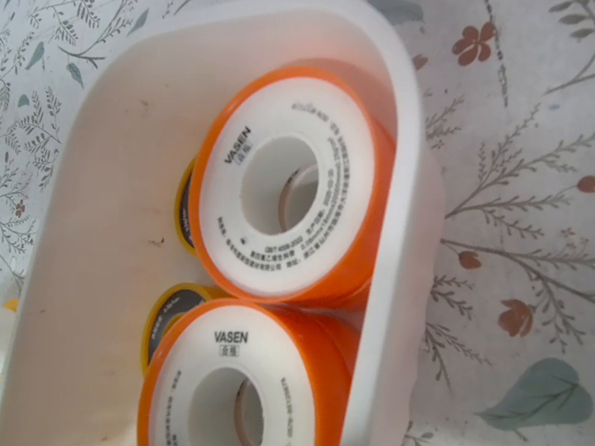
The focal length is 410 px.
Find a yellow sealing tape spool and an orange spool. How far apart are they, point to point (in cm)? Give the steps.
Yellow sealing tape spool: at (158, 318), depth ≈ 19.7 cm
Orange spool: at (321, 250), depth ≈ 12.0 cm
Gap across the image ≈ 8.8 cm
Depth gap = 19.7 - 12.0 = 7.7 cm
Distance = sqrt(gap across the image^2 + depth gap^2) = sqrt(8.8^2 + 7.7^2) = 11.7 cm
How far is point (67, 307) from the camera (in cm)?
17.8
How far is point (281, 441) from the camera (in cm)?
11.5
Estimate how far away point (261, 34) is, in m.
0.138
